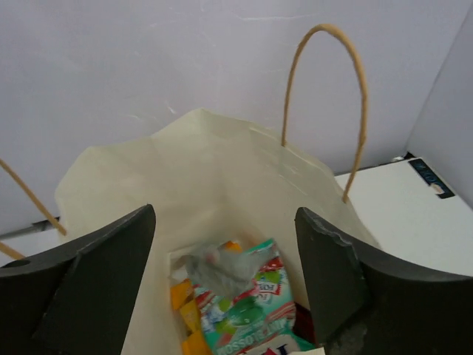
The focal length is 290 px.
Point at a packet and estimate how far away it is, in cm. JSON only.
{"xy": [239, 323], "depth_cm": 32.6}
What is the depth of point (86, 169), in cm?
26.6
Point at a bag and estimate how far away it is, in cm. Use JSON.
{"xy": [219, 177], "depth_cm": 35.3}
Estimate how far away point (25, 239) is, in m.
0.575
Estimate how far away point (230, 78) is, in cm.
45.1
